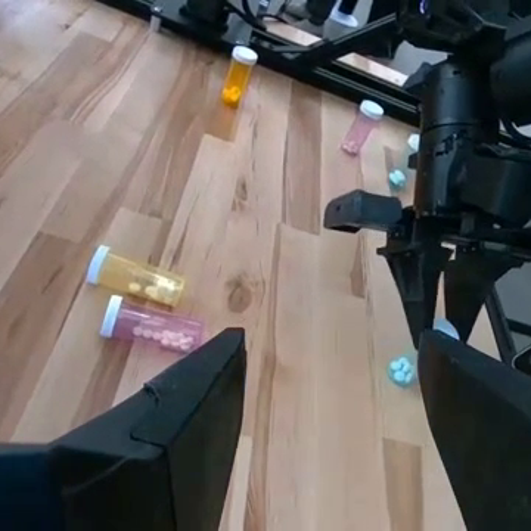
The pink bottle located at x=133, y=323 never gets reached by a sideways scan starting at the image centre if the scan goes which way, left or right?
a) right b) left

a) right

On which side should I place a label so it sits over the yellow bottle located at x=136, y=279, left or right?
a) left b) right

a) left

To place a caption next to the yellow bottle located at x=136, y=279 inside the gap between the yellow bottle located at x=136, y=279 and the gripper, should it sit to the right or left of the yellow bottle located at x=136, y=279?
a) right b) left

a) right

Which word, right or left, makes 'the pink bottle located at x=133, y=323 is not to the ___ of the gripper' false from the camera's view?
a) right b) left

b) left

